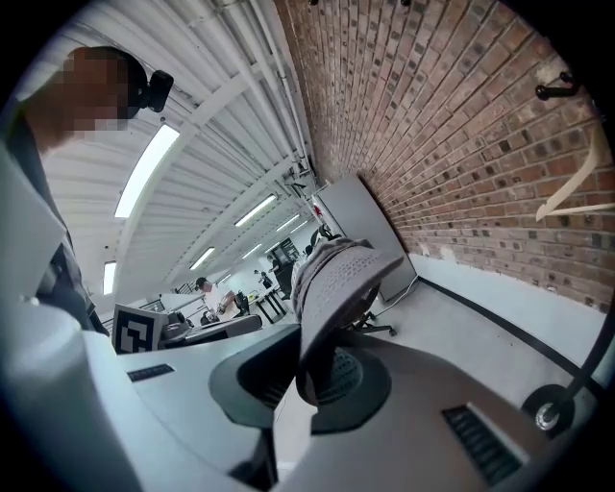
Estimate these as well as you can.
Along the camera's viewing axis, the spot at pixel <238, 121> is 143.2 centimeters out.
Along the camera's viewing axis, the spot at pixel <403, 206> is 115.1 centimeters out.
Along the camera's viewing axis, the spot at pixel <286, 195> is 390.6 centimeters out.
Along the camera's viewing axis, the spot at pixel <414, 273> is 149.8 centimeters out.
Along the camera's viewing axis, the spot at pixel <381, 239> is 152.0 centimeters out.
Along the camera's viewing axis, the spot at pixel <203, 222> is 289.8 centimeters out.
